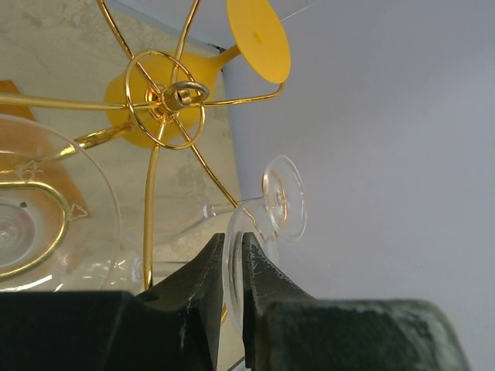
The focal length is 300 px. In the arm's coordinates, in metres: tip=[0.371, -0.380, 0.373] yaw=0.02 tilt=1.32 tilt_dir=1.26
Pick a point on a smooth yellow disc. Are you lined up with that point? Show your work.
Smooth yellow disc: pixel (257, 27)
Going straight down, the gripper lands at: (1, 267)
Gap right in the picture ≈ 0.026 m
Gap up in the picture ≈ 0.160 m
Picture right, in the arm's axes = (cos(yaw), sin(yaw)) = (cos(0.02), sin(0.02)) = (1.000, 0.020)
Picture up, in the arm's axes = (-sin(yaw), cos(yaw)) = (-0.020, 1.000)
Move = gap right × picture right + gap up × picture up = 0.026 × (1.000, 0.020) + 0.160 × (-0.020, 1.000) = (0.023, 0.161) m
New position = tip + move = (0.371, -0.380) + (0.023, 0.161) = (0.394, -0.219) m
Length of the move = √(0.023² + 0.161²) = 0.163 m
Lined up (within 0.02 m)? 0.163 ≥ 0.02, so no
